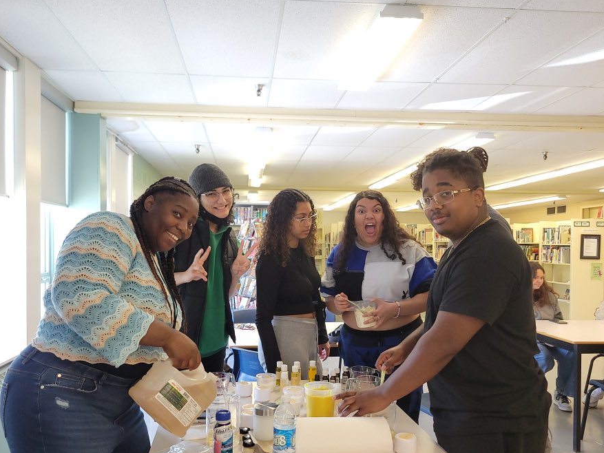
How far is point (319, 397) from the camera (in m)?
1.618
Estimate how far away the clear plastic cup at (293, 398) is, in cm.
177.3
